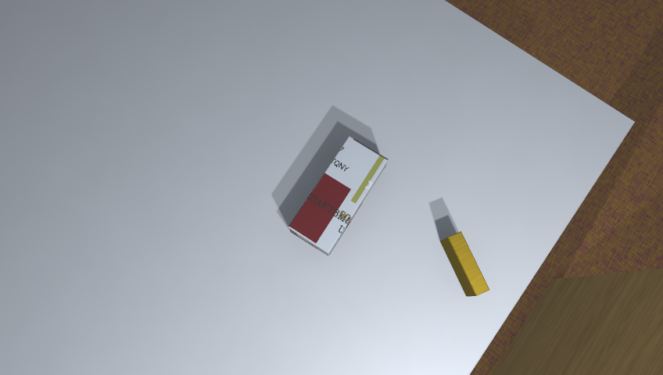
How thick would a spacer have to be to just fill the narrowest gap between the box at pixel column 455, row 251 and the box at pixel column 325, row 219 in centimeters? 10.0
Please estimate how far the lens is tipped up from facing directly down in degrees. 14
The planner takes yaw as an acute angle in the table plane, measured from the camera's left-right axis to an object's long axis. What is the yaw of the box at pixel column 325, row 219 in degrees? 57
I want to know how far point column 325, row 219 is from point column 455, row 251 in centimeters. 14.5
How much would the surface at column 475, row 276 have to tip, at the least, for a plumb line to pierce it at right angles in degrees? 0
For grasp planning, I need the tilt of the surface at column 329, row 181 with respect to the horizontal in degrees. 0
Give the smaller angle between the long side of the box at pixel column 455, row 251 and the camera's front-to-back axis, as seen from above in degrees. 22
